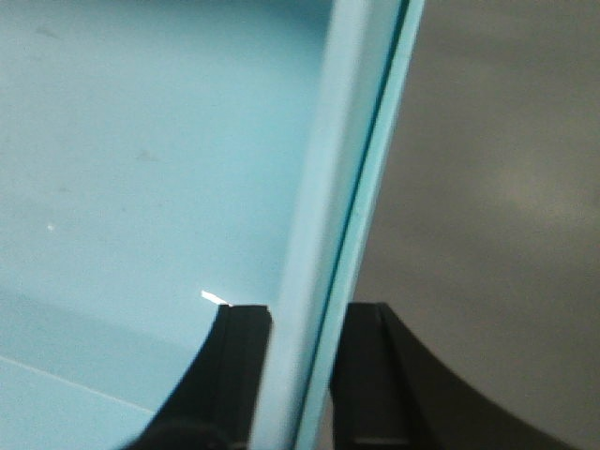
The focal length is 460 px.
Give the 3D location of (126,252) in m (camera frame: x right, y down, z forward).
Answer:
(-0.080, 0.020, 0.213)

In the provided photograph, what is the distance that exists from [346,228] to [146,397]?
0.503 ft

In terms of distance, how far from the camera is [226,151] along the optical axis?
0.209 metres

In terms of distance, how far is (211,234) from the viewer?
0.212 m

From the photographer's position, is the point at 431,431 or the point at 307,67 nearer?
the point at 431,431

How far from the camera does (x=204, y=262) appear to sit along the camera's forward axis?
21.3 cm

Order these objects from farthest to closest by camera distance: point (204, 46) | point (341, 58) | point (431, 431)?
point (204, 46)
point (341, 58)
point (431, 431)

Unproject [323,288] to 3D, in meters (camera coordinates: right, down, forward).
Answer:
(0.005, 0.018, 0.105)

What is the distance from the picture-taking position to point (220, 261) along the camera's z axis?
0.700 feet

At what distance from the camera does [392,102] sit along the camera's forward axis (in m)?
0.198

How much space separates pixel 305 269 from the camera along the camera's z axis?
0.341 feet

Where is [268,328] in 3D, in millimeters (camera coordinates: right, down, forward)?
(-7, 26, 102)

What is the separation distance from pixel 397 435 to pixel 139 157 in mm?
169

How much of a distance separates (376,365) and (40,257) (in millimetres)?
186

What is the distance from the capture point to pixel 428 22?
16.47 inches

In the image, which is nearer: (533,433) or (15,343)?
(533,433)

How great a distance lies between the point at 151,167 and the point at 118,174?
0.016 meters

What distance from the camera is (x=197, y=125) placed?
20.7cm

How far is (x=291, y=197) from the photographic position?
217 millimetres

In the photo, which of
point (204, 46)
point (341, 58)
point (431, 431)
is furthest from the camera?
point (204, 46)

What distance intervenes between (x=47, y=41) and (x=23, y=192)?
69mm

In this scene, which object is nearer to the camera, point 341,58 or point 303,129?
point 341,58
